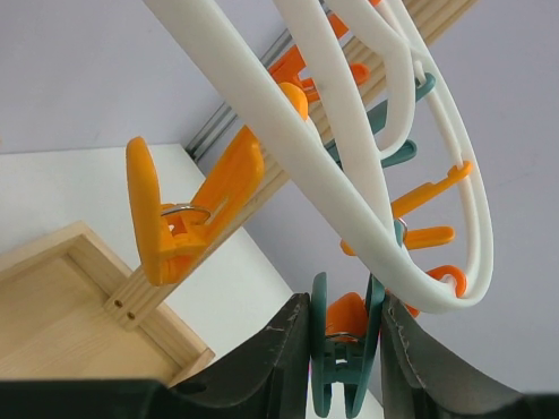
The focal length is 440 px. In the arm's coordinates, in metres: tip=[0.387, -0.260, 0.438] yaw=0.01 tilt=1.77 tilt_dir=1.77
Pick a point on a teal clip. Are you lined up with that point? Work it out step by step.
Teal clip: pixel (338, 362)
Where the gripper would land if it went straight down: (343, 304)
Error right in the image ≈ 0.009 m
Error up in the image ≈ -0.013 m
Image right, in the arm's axes = (cos(yaw), sin(yaw)) = (cos(0.01), sin(0.01)) = (1.000, 0.010)
Image up, in the arm's axes = (-sin(yaw), cos(yaw)) = (-0.010, 1.000)
Move = error right * image right + error up * image up = 0.009 * (1.000, 0.010) + (-0.013) * (-0.010, 1.000) = (0.009, -0.013) m
New position = tip + move = (0.387, -0.260) + (0.009, -0.013) = (0.396, -0.273) m
Length of the move = sqrt(0.009^2 + (-0.013)^2) = 0.016 m
Lined up (within 0.02 m)? 0.016 < 0.02, so yes
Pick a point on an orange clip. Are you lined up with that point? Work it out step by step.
Orange clip: pixel (240, 164)
Where the gripper would land if it went straight down: (343, 304)
Error right in the image ≈ -0.056 m
Error up in the image ≈ -0.011 m, ignoring height (the point only appears above the landing spot because of the viewpoint)
Image right, in the arm's axes = (cos(yaw), sin(yaw)) = (cos(0.01), sin(0.01)) = (1.000, 0.010)
Image up, in the arm's axes = (-sin(yaw), cos(yaw)) = (-0.010, 1.000)
Move = error right * image right + error up * image up = -0.056 * (1.000, 0.010) + (-0.011) * (-0.010, 1.000) = (-0.056, -0.012) m
New position = tip + move = (0.387, -0.260) + (-0.056, -0.012) = (0.331, -0.272) m
Length of the move = sqrt((-0.056)^2 + (-0.012)^2) = 0.057 m
Lined up (within 0.02 m)? 0.057 >= 0.02, so no
